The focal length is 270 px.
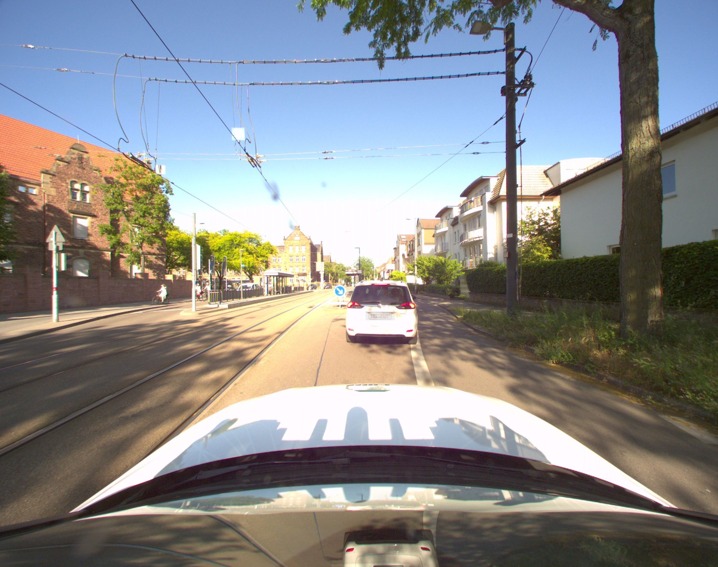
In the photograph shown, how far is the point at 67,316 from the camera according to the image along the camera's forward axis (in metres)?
13.1

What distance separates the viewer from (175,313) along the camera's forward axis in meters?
14.9

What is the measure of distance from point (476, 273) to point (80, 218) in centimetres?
4247

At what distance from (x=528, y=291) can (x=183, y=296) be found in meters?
35.1

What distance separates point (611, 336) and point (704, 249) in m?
4.17

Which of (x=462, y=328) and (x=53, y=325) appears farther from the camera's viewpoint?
(x=53, y=325)

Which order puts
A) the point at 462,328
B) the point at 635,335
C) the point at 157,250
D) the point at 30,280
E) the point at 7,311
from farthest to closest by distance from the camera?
the point at 157,250 → the point at 30,280 → the point at 7,311 → the point at 462,328 → the point at 635,335

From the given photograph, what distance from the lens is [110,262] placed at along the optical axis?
33318mm

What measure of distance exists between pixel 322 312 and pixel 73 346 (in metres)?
9.15

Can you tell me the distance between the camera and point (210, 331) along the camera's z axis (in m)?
9.31

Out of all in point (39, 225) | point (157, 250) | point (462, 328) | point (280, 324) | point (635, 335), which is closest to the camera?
point (635, 335)

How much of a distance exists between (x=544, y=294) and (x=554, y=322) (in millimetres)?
7330

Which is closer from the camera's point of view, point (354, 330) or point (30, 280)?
point (354, 330)

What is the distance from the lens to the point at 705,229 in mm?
9973

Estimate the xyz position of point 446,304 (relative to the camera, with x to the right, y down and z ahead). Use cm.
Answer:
(542, 149, 1761)

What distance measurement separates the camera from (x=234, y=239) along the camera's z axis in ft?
173

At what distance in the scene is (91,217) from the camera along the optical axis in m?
31.4

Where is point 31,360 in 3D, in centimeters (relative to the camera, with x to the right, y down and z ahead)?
(-739, 172, 597)

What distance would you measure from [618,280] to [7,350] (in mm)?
14021

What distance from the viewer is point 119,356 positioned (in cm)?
608

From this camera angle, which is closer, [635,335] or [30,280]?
[635,335]

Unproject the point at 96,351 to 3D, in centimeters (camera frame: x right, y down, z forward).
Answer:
(-667, 171, 671)

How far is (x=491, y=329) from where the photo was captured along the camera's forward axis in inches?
322
